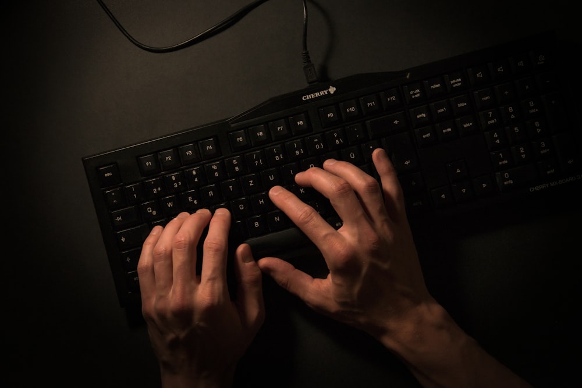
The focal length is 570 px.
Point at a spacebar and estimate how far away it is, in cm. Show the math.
Position in the image: (281, 244)
Opposite edges: (245, 242), (312, 242)
Apparent size = 312 - 245 = 67 px
True size ≈ 6.0 cm
Distance = focal length * true size / apparent size = 570 * 6.0 / 67 = 51.0 cm
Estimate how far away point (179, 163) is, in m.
0.51
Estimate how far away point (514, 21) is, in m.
0.56
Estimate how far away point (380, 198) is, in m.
0.49
